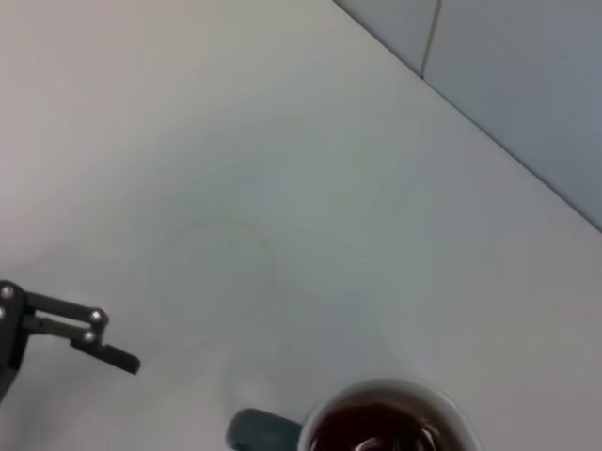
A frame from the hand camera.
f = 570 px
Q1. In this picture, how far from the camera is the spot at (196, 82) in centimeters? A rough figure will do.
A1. 47 centimetres

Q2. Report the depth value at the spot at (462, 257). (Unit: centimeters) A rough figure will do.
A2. 38 centimetres

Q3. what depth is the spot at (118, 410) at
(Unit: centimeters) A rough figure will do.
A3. 33 centimetres

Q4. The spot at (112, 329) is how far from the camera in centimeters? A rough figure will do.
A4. 36 centimetres

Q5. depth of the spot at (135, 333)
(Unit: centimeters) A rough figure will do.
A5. 36 centimetres

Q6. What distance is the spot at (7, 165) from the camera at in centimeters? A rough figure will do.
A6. 42 centimetres

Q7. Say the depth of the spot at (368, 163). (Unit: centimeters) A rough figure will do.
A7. 42 centimetres

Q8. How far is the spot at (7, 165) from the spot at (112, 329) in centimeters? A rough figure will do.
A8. 16 centimetres

